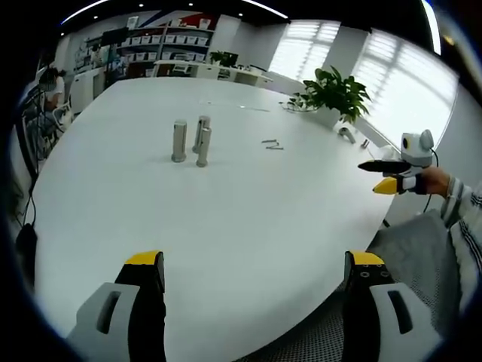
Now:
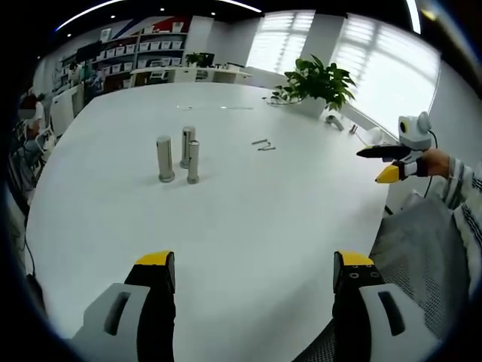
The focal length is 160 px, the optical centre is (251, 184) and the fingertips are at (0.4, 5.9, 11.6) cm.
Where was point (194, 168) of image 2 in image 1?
[204, 153]
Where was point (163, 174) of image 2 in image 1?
[176, 155]
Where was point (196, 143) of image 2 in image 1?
[209, 130]
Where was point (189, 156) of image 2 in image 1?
[201, 141]
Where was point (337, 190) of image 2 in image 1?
[337, 196]
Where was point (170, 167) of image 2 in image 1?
[183, 149]
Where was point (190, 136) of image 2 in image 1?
[204, 124]
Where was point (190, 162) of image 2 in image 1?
[201, 146]
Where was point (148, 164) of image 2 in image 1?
[163, 143]
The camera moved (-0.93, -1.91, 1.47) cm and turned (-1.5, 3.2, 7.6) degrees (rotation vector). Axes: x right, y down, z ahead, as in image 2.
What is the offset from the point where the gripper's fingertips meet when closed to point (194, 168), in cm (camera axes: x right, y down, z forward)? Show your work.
In image 1: (204, 153)
Lens distortion: small
Without the rotation = (204, 153) rotated by (1.5, -3.2, -7.6) degrees = (190, 155)
Parallax in y = 155 - 168 = -13 px
Pixels from centre = 155 - 184 = -29 px
Depth = (focal length * move down - pixels from centre * move ahead) / parallax = (160 * (-1.91) - (-29) * 1.47) / (-13) = (-305.6 - (-42.63)) / (-13) = -262.97 / (-13) = 20.2 cm
Right of the camera ≈ -7.6 cm
Down from the camera ≈ -2.1 cm
From the fingertips = (right, down, depth) - fingertips = (-7.6, -2.1, 20.2) - (0.4, 5.9, 11.6) = (-8.0, -8.0, 8.6) cm
Is that point where the fingertips would close? no
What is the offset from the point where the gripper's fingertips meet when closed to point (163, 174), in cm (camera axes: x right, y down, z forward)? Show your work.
In image 1: (176, 155)
Lens distortion: large, but it has little effect on this depth
Without the rotation = (176, 155) rotated by (1.5, -3.2, -7.6) degrees = (161, 161)
Parallax in y = 161 - 174 = -13 px
Pixels from centre = 161 - 184 = -23 px
Depth = (focal length * move down - pixels from centre * move ahead) / parallax = (160 * (-1.91) - (-23) * 1.47) / (-13) = (-305.6 - (-33.81)) / (-13) = -271.79 / (-13) = 20.9 cm
Right of the camera ≈ -12.9 cm
Down from the camera ≈ -1.4 cm
From the fingertips = (right, down, depth) - fingertips = (-12.9, -1.4, 20.9) - (0.4, 5.9, 11.6) = (-13.3, -7.3, 9.3) cm
Is that point where the fingertips would close? no
